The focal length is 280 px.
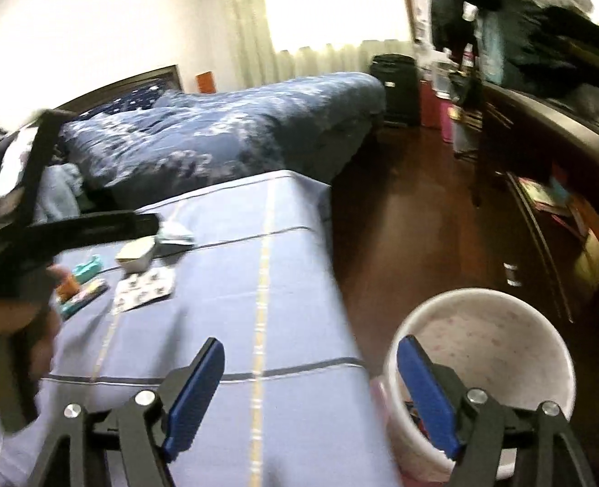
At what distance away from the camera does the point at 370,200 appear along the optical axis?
1356 mm

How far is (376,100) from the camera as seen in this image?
4.963 feet

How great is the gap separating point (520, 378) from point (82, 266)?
0.64 m

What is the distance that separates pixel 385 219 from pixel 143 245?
1.08m

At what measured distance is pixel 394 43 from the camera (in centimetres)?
216.4

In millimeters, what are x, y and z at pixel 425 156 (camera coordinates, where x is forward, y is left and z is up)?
(1784, -883, 634)

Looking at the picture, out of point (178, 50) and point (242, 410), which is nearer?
point (242, 410)

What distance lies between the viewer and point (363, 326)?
0.78m

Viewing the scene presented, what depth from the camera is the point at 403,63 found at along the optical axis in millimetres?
2075

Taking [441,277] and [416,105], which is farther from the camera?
[416,105]

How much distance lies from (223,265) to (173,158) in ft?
1.38

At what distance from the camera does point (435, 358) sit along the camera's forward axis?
0.35 m

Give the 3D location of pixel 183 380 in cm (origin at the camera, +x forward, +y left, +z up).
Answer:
(8.0, 4.0, -4.5)

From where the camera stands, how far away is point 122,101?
174.0 centimetres

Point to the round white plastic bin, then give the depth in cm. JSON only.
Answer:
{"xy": [491, 329], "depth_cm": 29.6}

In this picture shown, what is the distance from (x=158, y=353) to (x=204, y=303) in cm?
6.1

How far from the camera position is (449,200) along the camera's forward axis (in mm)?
1270

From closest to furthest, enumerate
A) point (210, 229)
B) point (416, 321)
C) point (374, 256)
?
point (416, 321) < point (210, 229) < point (374, 256)
